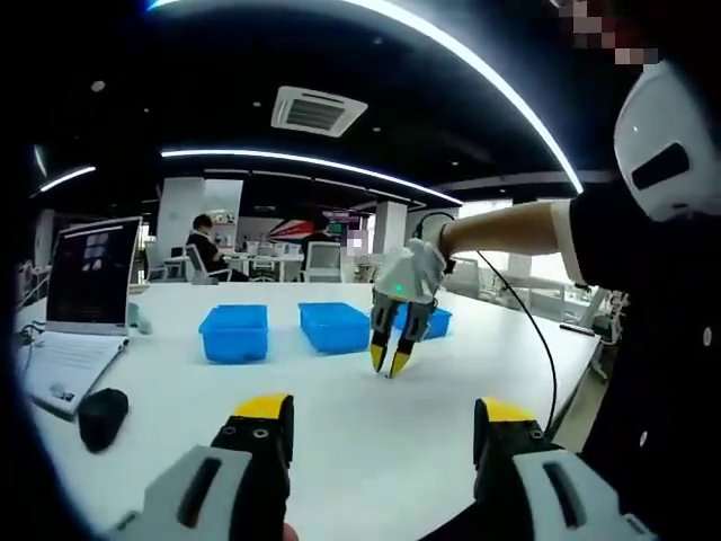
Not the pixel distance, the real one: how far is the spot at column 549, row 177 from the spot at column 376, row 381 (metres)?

4.258 metres

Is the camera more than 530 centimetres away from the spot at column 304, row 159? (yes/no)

No

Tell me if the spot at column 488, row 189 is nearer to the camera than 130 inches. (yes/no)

No

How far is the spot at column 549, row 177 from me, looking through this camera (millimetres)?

2812 millimetres

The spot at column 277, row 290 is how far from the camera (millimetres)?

927 millimetres

